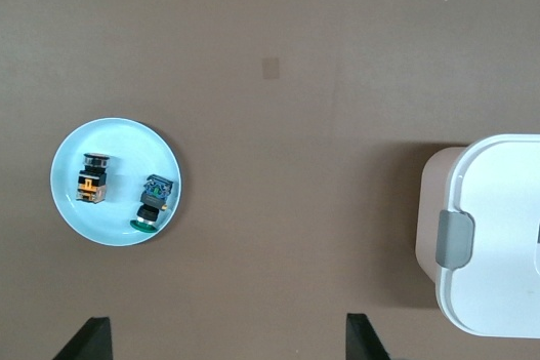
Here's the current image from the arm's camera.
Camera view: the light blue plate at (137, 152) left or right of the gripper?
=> Left
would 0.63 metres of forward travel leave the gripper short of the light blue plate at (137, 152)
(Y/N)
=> N
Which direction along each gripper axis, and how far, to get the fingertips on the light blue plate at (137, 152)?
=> Left: 0.161 metres, up: 0.055 metres, forward: 0.415 metres
